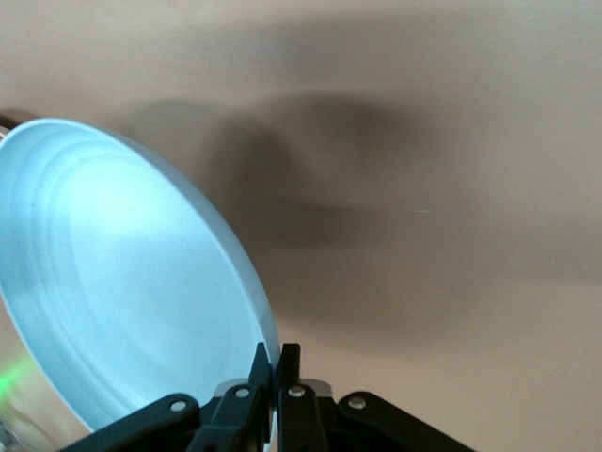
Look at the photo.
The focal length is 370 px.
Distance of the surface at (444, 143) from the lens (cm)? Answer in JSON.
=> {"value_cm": 20.4}
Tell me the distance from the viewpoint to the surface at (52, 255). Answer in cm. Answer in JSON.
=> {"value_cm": 20.4}
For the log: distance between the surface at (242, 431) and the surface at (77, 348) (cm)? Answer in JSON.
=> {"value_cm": 18.0}
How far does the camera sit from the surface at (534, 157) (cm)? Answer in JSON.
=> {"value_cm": 19.2}
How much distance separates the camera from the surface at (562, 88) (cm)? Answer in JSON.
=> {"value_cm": 17.4}
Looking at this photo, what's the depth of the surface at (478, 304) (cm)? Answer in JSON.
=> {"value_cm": 24.6}
